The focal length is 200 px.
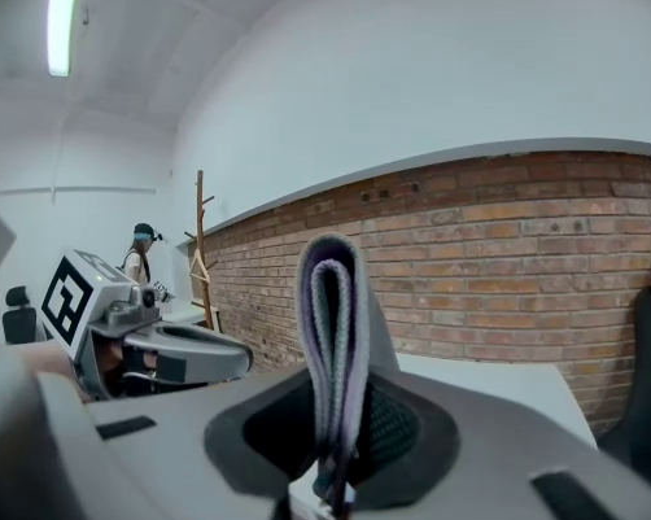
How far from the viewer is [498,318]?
0.50 m

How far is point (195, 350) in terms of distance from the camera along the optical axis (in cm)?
12.7

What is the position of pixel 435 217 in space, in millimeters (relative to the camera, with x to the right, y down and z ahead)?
(377, -150, 613)

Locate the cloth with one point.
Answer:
(333, 327)

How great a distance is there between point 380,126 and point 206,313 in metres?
1.27

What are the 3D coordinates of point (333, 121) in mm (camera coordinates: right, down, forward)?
(28, -527, 655)

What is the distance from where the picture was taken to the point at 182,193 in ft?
5.93

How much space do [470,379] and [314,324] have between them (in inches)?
26.83

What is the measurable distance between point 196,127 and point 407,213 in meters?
2.16

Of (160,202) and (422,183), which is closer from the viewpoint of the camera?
(422,183)

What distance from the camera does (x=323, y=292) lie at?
0.10 m

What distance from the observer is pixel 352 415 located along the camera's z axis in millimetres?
71

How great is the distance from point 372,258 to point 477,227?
0.40 m

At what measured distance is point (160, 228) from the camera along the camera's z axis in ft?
6.65

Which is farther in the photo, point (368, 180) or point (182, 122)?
point (182, 122)

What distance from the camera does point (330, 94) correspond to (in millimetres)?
653

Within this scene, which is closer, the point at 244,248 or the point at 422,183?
the point at 422,183

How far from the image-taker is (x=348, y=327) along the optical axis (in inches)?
3.28
